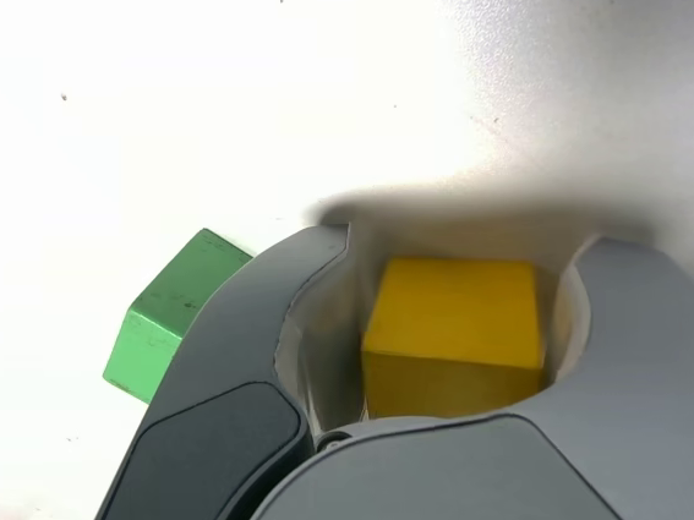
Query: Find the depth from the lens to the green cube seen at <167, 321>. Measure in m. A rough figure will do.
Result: 0.13
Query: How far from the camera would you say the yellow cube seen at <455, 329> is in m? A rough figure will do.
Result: 0.11
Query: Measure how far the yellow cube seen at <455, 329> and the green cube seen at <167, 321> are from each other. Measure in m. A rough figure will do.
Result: 0.07
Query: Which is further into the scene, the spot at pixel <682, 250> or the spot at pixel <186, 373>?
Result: spot at pixel <682, 250>
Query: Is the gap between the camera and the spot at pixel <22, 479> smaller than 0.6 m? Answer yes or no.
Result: yes
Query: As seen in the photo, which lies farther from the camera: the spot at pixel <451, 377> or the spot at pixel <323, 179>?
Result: spot at pixel <323, 179>
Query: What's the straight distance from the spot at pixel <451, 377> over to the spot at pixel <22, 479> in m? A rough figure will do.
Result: 0.34
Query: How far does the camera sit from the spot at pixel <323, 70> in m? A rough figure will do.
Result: 0.12
